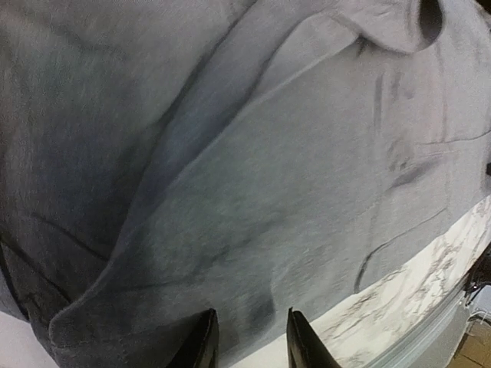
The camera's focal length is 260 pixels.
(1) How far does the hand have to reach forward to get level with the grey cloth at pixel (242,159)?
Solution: 0.03 metres
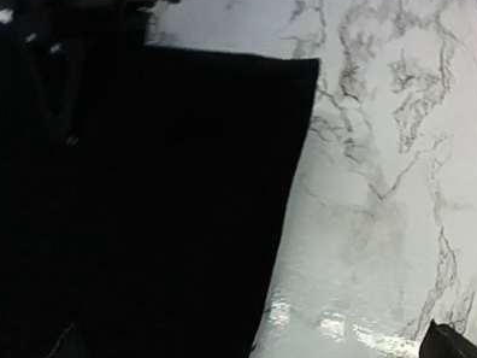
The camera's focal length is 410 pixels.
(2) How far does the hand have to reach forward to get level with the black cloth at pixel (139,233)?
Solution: 0.12 metres
